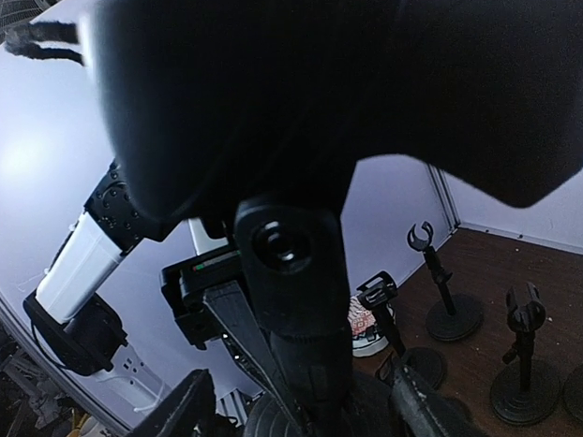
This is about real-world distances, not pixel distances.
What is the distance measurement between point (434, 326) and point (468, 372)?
0.12 metres

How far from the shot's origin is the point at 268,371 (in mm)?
120

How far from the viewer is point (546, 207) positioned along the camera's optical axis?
521 mm

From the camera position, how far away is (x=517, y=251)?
576mm

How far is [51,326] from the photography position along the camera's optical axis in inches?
11.14

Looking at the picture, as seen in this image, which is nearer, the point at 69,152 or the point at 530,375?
the point at 530,375

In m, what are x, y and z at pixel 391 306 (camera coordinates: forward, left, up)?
(0.671, -0.223, -0.198)

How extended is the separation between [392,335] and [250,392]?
42.2cm

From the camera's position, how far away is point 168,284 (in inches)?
6.09

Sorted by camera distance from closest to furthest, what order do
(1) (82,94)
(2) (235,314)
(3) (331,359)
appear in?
1. (3) (331,359)
2. (2) (235,314)
3. (1) (82,94)

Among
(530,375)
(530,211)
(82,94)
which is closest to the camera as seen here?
(530,375)

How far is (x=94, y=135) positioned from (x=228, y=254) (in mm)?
499

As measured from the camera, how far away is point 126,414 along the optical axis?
57.2cm

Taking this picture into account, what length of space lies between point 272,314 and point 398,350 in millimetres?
448

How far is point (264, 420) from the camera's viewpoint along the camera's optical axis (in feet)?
0.57

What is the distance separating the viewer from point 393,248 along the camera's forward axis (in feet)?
2.51

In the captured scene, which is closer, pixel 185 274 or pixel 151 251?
pixel 185 274

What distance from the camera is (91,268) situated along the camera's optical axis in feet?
0.83

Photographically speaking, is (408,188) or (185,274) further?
(408,188)

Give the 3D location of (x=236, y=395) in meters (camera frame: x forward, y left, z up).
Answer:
(0.657, 0.129, -0.413)

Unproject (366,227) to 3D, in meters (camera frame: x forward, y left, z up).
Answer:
(0.727, -0.175, -0.022)

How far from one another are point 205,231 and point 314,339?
5.17 inches

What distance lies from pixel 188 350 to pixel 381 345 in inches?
15.99
